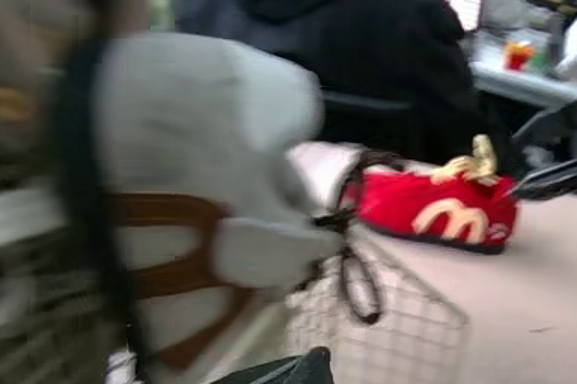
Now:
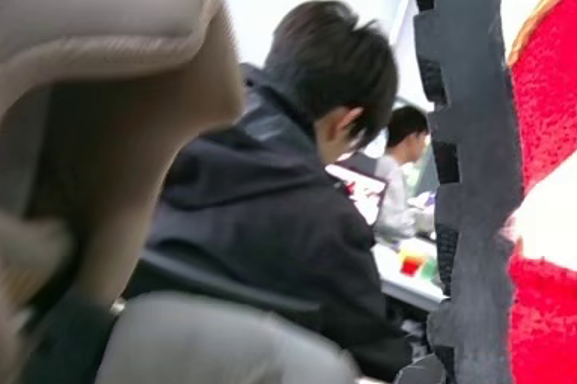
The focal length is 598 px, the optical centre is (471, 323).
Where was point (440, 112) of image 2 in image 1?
out of view
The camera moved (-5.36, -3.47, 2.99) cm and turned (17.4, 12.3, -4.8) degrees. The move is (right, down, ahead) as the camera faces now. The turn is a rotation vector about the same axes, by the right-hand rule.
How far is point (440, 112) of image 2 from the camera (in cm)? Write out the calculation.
Match in image 1: out of view, so can't triangulate
Estimated depth ≈ 9.1 cm
